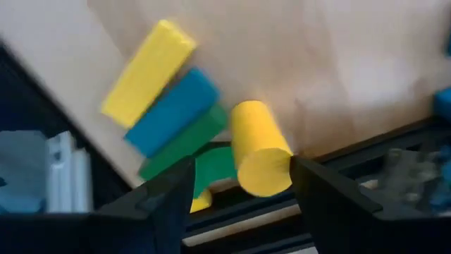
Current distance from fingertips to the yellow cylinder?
1.6 cm
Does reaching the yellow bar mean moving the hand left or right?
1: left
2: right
1
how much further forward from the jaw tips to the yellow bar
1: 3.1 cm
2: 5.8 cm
1
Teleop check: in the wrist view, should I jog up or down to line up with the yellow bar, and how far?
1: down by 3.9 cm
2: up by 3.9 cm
2
